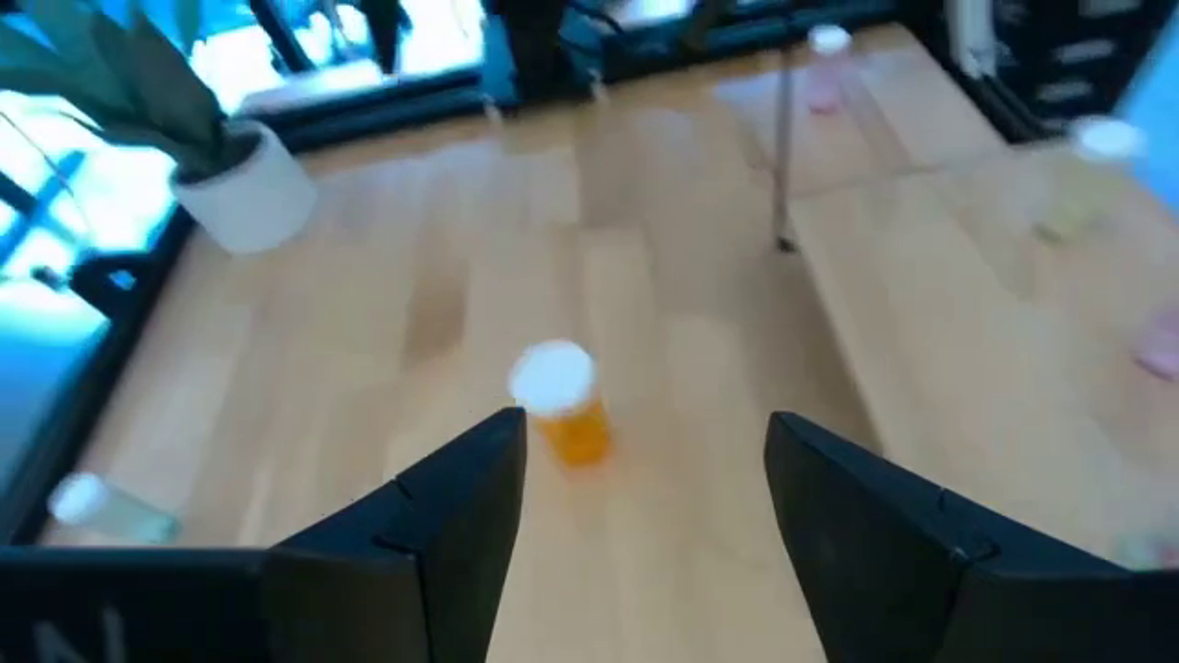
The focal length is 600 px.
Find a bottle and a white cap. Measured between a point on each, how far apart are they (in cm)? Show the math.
Bottle: at (829, 37), depth ≈ 46.1 cm
White cap: at (549, 383), depth ≈ 30.8 cm
Difference in the image plane ≈ 33.0 cm
Depth difference = 46.1 - 30.8 = 15.3 cm
Straight-line distance = √(difference in the image plane² + depth difference²) = √(33.0² + 15.3²) = 36.4 cm
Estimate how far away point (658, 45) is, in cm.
58.7
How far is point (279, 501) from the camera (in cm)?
38.0
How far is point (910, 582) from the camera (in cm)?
6.4
